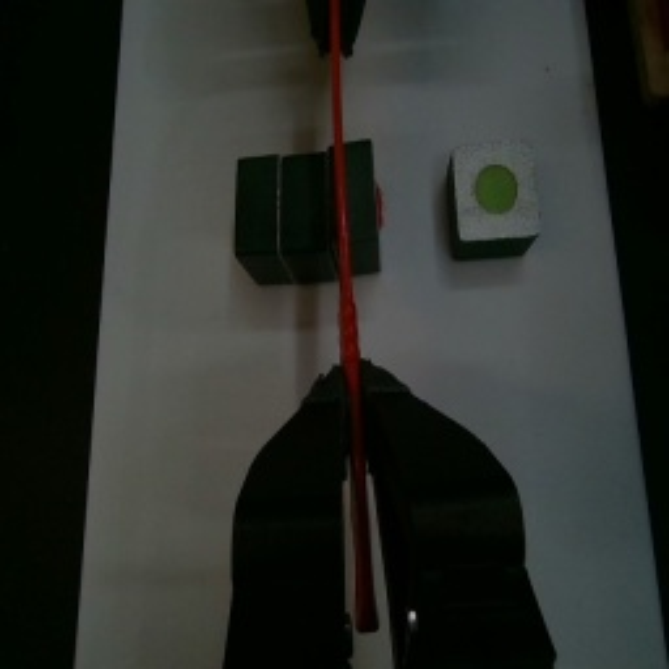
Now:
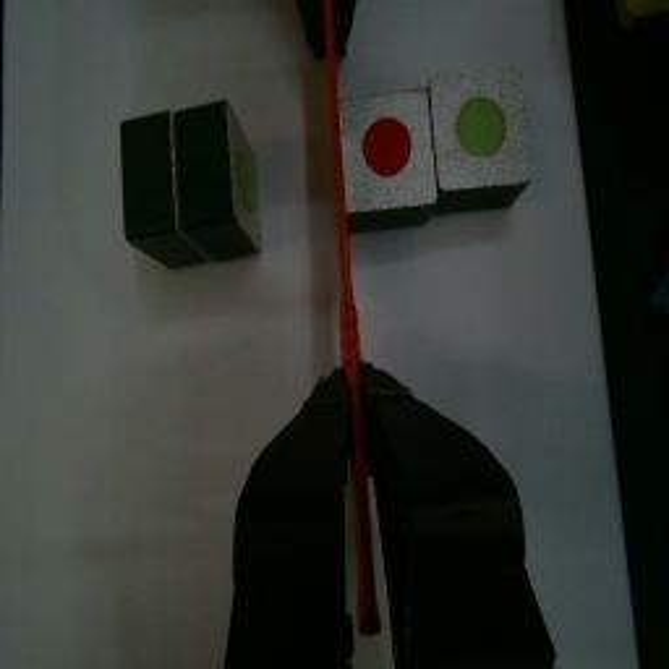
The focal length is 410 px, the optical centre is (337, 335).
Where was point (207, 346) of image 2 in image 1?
[285, 355]
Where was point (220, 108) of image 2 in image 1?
[320, 158]
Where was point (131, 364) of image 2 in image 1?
[218, 365]
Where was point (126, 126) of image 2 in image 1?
[243, 163]
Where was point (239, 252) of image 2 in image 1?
[320, 278]
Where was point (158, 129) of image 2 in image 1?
[268, 169]
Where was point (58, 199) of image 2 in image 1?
[163, 220]
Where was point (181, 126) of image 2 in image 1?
[286, 169]
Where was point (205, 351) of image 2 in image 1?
[283, 359]
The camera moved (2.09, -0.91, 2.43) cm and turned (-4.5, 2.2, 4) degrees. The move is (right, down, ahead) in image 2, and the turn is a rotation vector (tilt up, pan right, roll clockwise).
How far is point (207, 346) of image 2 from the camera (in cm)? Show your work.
Same point in image 1: (285, 355)
Lens distortion: small
With the camera's turn undone = (285, 355) rotated by (4.5, -2.2, -4) degrees = (269, 327)
Shift in x = 269 − 207 = 62 px
Pixels from centre = 269 − 337 = -68 px
Depth = (focal length × move right − pixels from centre × move ahead) ÷ shift = (410 × 2.09 − (-68) × 2.43) ÷ 62 = (856.9 − (-165.24)) ÷ 62 = 1022.14 ÷ 62 = 16.5 cm
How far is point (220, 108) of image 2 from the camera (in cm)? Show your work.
Same point in image 1: (320, 158)
Lens distortion: small, but non-square pixels can throw off triangulation
Depth by eye ≈ 13.2 cm
